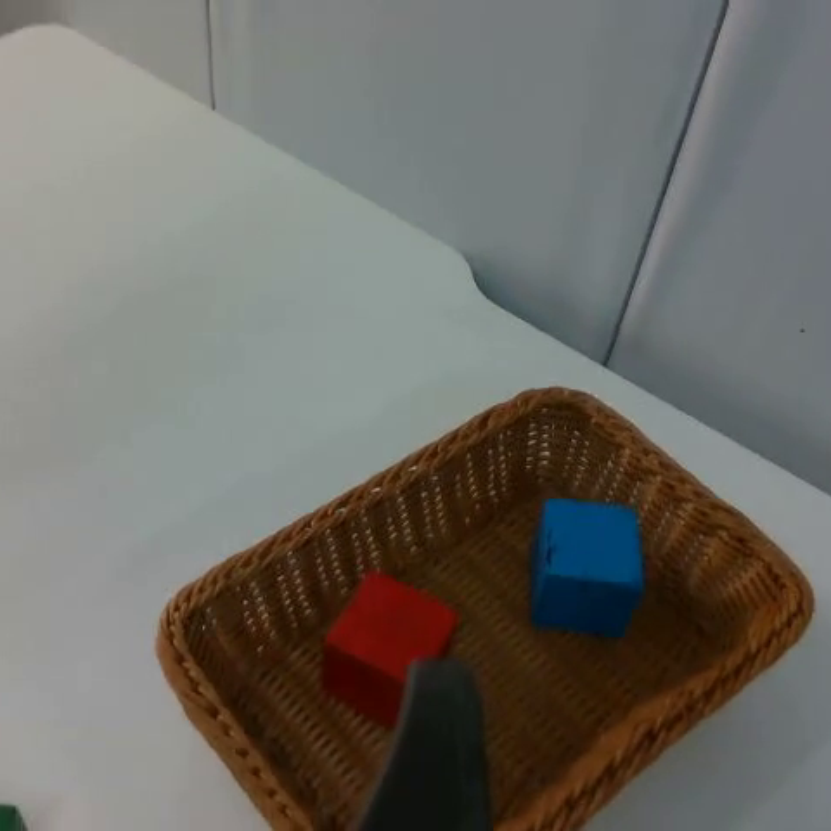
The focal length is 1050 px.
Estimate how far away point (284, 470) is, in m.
0.65
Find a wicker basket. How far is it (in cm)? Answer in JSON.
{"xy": [584, 710], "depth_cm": 53.8}
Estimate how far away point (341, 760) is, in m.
0.51
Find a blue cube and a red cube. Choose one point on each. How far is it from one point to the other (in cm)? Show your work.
Blue cube: at (587, 561), depth: about 53.4 cm
Red cube: at (392, 627), depth: about 50.4 cm
Offset across the image: about 10.4 cm
Depth offset = 53.4 - 50.4 = 3.0 cm
Straight-line distance = sqrt(offset across the image^2 + depth offset^2) = sqrt(10.4^2 + 3.0^2) = 10.8 cm
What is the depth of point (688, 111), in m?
0.61
